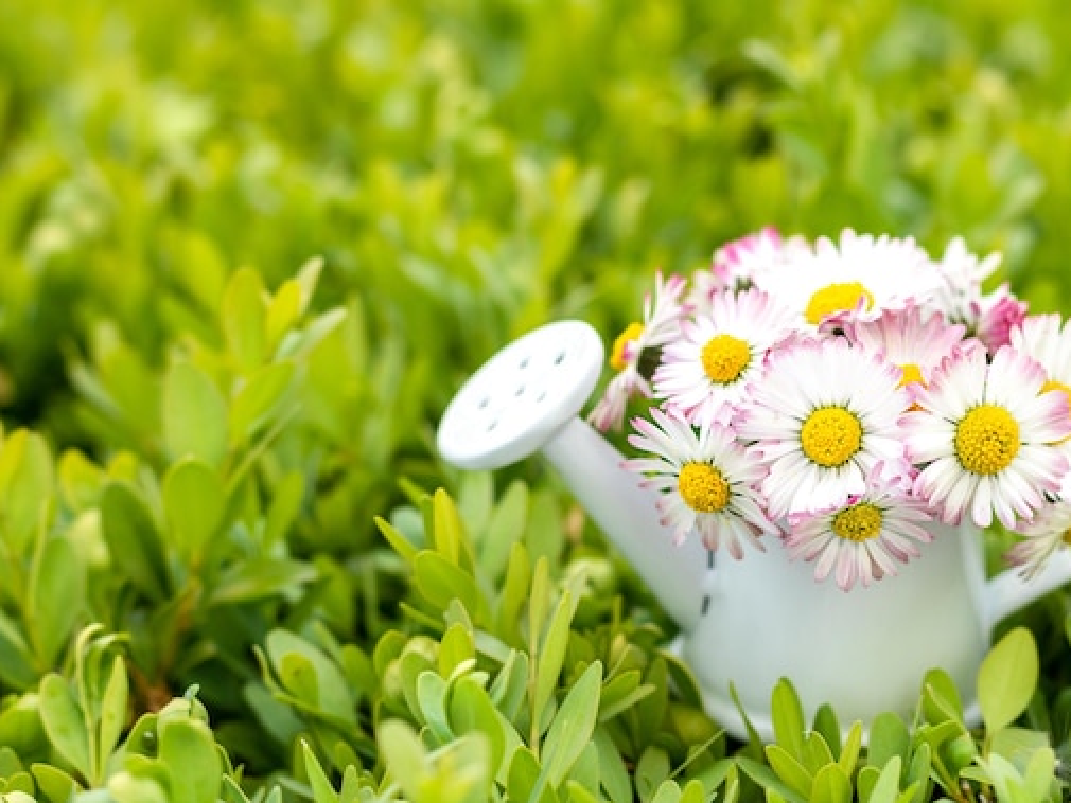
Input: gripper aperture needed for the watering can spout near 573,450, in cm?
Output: 2.7
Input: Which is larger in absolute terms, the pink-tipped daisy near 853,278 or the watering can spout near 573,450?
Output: watering can spout
